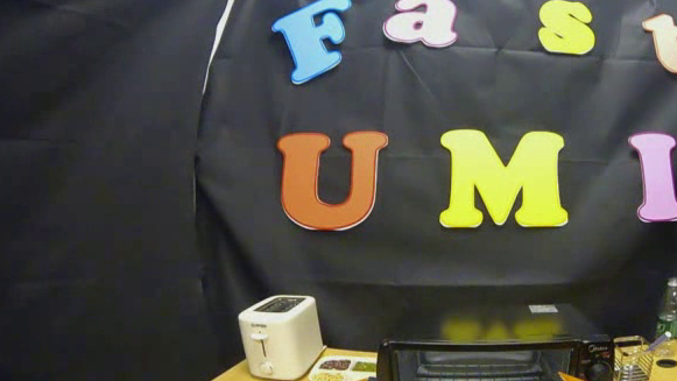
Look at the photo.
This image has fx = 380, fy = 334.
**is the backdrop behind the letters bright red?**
no, it's black

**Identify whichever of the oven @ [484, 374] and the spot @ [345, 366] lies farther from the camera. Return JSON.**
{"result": "spot @ [345, 366]"}

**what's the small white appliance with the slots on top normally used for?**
toasting bread

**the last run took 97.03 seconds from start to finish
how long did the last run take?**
97.03 seconds

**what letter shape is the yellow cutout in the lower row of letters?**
an m

